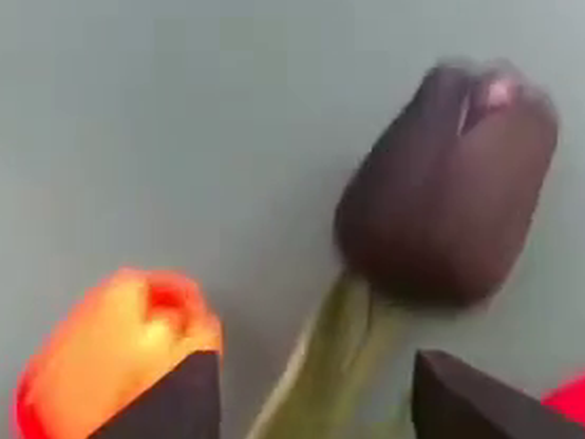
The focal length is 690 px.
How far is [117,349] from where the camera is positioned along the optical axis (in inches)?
4.43

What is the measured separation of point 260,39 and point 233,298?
5.9 cm

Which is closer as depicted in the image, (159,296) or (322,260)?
(159,296)

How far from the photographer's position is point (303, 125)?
15.0 cm

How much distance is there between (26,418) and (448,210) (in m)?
0.080

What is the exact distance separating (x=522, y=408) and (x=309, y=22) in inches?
3.95

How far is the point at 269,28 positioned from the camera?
15.7 cm

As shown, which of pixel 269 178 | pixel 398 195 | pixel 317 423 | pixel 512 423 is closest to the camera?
pixel 512 423

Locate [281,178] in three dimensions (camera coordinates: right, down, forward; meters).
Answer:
(-0.002, -0.009, 0.148)

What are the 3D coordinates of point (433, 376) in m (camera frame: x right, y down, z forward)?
(0.020, 0.022, 0.095)

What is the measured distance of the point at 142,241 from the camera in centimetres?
15.4

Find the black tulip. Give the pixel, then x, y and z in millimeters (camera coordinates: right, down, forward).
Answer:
(448, 184), at (24, -5, 107)

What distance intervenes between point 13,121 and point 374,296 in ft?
0.334

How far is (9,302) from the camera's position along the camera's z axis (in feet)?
0.524

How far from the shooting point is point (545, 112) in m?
0.114

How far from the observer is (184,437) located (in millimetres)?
73

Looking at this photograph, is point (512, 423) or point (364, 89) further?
point (364, 89)

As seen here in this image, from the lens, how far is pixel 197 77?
0.159m
